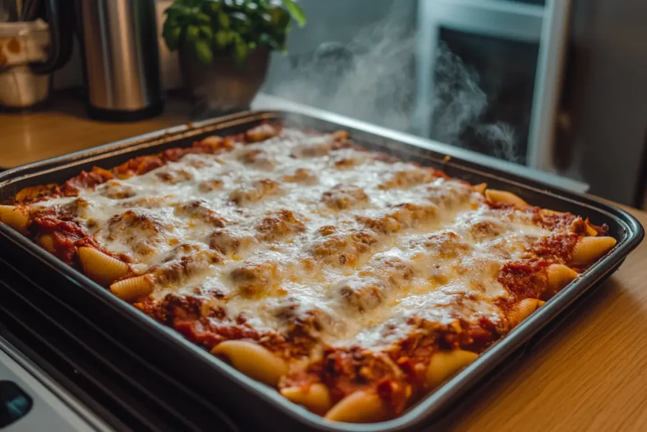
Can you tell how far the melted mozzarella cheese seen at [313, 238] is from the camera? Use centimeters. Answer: 78.3 centimeters from the camera.
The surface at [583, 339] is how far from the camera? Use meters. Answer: That's 0.711 meters.
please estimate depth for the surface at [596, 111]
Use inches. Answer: 47.3 inches, roughly.
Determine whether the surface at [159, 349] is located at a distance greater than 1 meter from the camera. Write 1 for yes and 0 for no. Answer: 0
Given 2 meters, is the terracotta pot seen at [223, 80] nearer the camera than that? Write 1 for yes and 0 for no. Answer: 1
